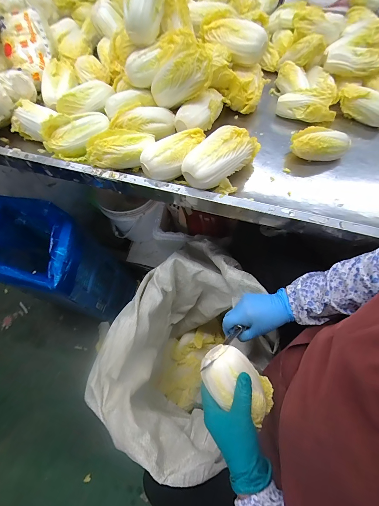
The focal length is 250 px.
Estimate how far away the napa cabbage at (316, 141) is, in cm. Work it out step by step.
Edge pixels: (290, 142), (350, 145)
Physical span ≈ 12.1 cm
Span in the image = sqrt((350 - 290)^2 + (145 - 142)^2) = 60 px
Depth = focal length * physical span / span in the image = 250 * 12.1 / 60 = 50.4 cm
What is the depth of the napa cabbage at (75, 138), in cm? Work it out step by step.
Edge pixels: (43, 145), (109, 121)
Physical span ≈ 15.2 cm
Span in the image = sqrt((109 - 43)^2 + (145 - 121)^2) = 70 px
Depth = focal length * physical span / span in the image = 250 * 15.2 / 70 = 54.3 cm
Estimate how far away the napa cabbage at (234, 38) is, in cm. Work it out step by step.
Edge pixels: (202, 36), (268, 36)
Physical span ≈ 14.2 cm
Span in the image = 268 - 202 = 66 px
Depth = focal length * physical span / span in the image = 250 * 14.2 / 66 = 53.8 cm
